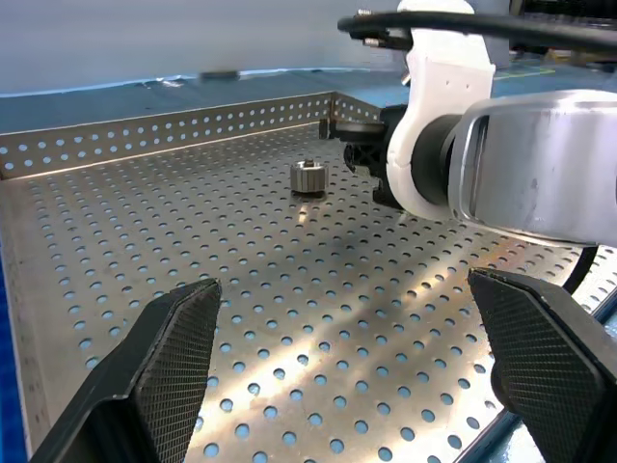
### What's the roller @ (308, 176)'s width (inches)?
1.4 in

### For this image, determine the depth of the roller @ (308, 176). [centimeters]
35.1 cm

